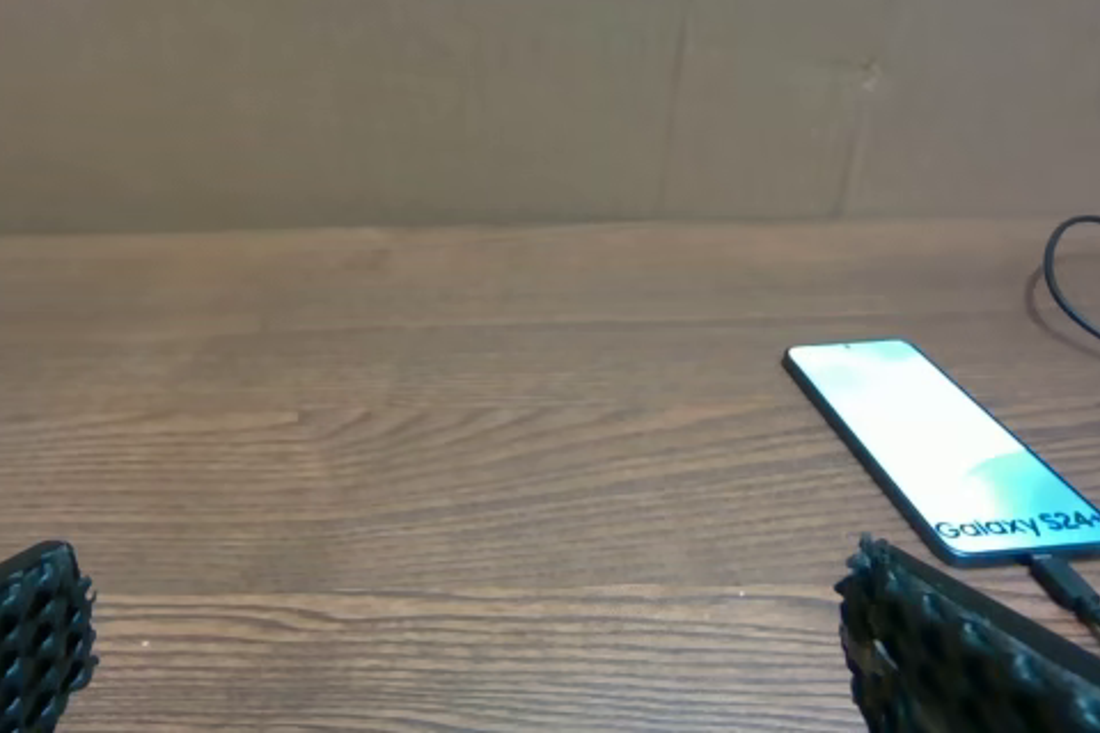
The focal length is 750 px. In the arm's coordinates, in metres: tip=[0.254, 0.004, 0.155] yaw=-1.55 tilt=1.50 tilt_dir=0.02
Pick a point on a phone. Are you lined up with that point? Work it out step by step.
Phone: at (981, 495)
Spot straight below the gripper: below the image
Gap right in the image ≈ 0.234 m
Gap up in the image ≈ 0.178 m
Image right, in the arm's axes = (cos(yaw), sin(yaw)) = (cos(-1.55), sin(-1.55)) = (0.021, -1.000)
Image up, in the arm's axes = (-sin(yaw), cos(yaw)) = (1.000, 0.021)
Move = gap right · image right + gap up · image up = 0.234 · (0.021, -1.000) + 0.178 · (1.000, 0.021) = (0.183, -0.230) m
New position = tip + move = (0.254, 0.004) + (0.183, -0.230) = (0.437, -0.226) m
Length of the move = √(0.183² + (-0.230)²) = 0.294 m
Lined up (within 0.02 m)? 0.294 ≥ 0.02, so no
